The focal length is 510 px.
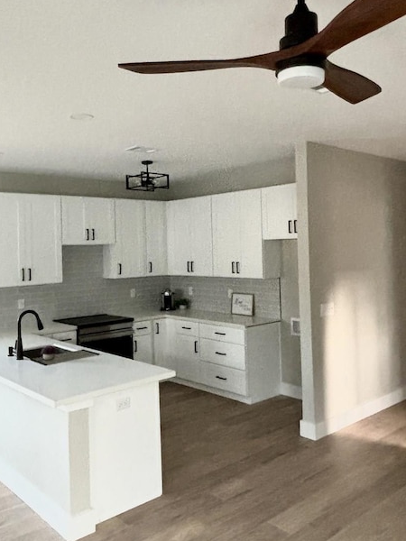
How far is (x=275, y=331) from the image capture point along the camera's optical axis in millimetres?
5792

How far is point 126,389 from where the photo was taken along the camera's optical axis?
335cm

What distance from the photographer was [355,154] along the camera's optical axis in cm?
490

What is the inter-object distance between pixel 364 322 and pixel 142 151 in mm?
2730

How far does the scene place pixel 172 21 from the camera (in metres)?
1.96

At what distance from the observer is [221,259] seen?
601cm

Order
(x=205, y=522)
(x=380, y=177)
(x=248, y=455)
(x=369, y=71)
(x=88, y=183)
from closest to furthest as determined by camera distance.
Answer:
(x=369, y=71) < (x=205, y=522) < (x=248, y=455) < (x=380, y=177) < (x=88, y=183)

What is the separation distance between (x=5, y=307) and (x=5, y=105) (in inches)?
121

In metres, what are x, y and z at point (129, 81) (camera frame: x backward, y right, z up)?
(-2.65, -0.39, 1.01)

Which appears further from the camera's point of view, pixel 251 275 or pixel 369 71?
pixel 251 275

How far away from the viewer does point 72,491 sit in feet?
10.1

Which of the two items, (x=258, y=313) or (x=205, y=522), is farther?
(x=258, y=313)

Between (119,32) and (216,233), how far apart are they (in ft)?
13.3

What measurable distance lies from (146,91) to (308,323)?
8.36 feet

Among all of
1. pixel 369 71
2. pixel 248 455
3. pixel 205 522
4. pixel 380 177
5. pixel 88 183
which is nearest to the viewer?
pixel 369 71

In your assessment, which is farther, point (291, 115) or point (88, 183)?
point (88, 183)

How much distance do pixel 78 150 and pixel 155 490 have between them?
2.82m

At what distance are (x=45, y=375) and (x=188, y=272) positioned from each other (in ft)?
10.7

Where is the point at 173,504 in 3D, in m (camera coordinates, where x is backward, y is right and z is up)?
(-3.46, -0.20, -1.56)

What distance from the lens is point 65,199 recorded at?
5.71m

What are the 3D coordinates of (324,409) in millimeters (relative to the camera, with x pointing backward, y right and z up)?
(-4635, 1085, -1244)

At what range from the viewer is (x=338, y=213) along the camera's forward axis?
15.5ft

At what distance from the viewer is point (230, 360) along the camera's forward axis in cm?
566
